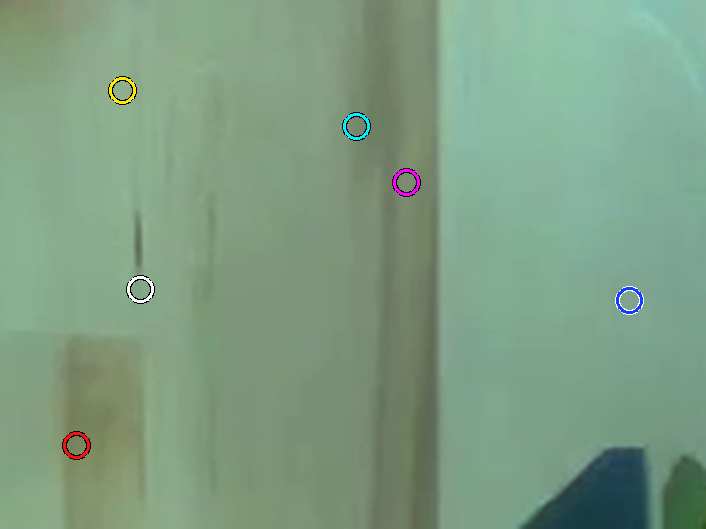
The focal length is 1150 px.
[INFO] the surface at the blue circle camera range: 5 inches
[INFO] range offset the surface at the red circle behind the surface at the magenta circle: 1 inch
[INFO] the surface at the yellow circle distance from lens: 6 inches
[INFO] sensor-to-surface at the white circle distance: 6 inches
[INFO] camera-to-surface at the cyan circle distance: 6 inches
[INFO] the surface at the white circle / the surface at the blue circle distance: 3 inches
